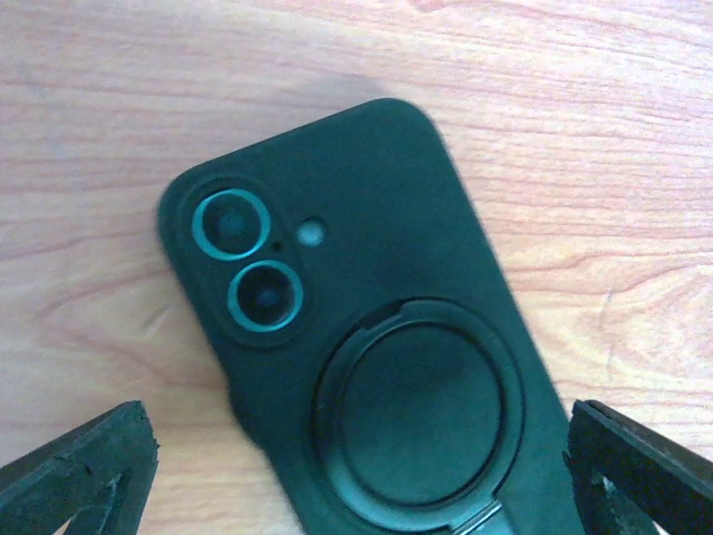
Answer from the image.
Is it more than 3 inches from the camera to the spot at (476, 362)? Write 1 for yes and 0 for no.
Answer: 1
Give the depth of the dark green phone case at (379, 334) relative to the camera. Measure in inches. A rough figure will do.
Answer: 4 inches
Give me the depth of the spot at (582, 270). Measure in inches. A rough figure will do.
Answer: 5 inches
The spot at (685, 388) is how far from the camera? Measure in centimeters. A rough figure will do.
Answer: 15 centimeters
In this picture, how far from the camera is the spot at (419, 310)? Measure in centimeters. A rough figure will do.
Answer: 11 centimeters
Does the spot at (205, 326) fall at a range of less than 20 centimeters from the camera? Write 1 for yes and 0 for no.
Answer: 1
